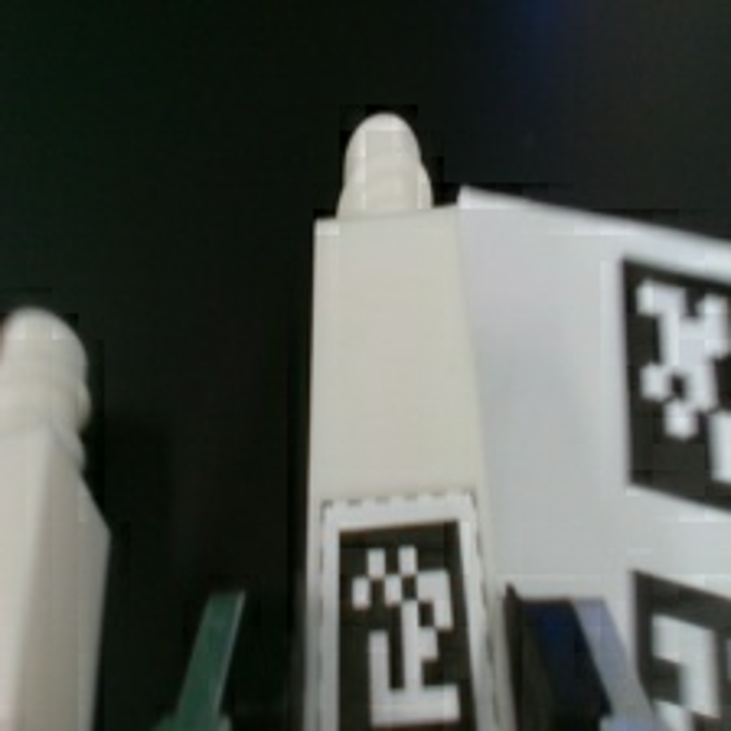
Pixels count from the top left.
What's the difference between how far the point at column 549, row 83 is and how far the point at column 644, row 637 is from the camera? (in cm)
roughly 7.4 centimeters
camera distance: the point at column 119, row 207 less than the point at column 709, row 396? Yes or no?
no
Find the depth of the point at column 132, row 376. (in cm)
roughly 15.9 centimeters
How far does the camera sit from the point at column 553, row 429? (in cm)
roughly 14.7 centimeters
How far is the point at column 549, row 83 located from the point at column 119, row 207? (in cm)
roughly 16.3 centimeters
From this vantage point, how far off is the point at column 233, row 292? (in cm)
roughly 16.9 centimeters
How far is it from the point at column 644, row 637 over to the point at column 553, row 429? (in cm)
roughly 3.7 centimeters
